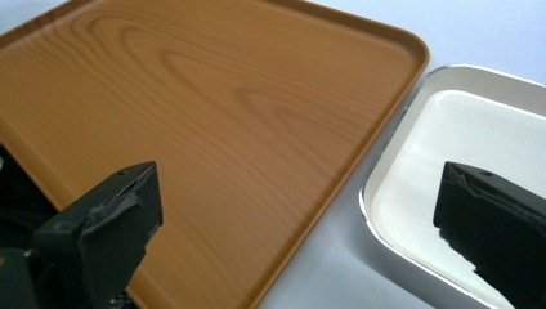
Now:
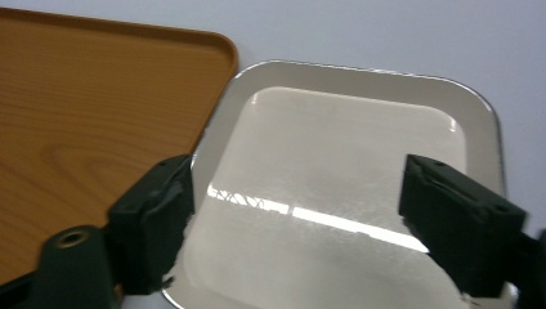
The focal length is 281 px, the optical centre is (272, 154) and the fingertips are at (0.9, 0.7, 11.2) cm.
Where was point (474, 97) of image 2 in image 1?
out of view
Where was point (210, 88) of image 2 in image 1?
[394, 78]
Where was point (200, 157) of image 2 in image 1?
[397, 131]
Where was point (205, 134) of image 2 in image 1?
[401, 117]
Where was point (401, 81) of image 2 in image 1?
out of view
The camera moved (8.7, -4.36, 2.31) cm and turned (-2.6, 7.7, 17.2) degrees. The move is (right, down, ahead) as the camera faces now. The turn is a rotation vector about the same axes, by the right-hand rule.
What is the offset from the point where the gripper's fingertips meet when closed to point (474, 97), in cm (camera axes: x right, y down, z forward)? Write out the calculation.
Same point in image 1: out of view, so can't triangulate
Depth by eye ≈ 15.4 cm
Right of the camera ≈ 11.2 cm
Down from the camera ≈ -3.2 cm
Offset = (right, down, depth) - fingertips = (11.2, -3.2, 15.4) - (0.9, 0.7, 11.2) = (10.3, -3.9, 4.2) cm
Would the fingertips close on that exact spot? no
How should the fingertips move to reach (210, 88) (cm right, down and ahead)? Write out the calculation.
Same point in image 1: (394, 78)
Lens distortion: small
With the camera's turn undone = (394, 78) rotated by (2.6, -7.7, -17.2) degrees = (325, 41)
Parallax in x = 325 - 210 = 115 px
Pixels from centre = 325 - 272 = 53 px
Depth = (focal length · move right - pixels from centre · move ahead) / parallax = (281 · 8.7 - 53 · 2.31) / 115 = (2444.7 - 122.43) / 115 = 2322.27 / 115 = 20.2 cm
Right of the camera = (x - centre x) · depth / focal length = (210 - 272) · 20.2 / 281 = -4.5 cm
Down from the camera = (y - centre y) · depth / focal length = (88 - 154) · 20.2 / 281 = -4.7 cm
Offset = (right, down, depth) - fingertips = (-4.5, -4.7, 20.2) - (0.9, 0.7, 11.2) = (-5.4, -5.4, 9.0) cm
Would the fingertips close on that exact spot? no
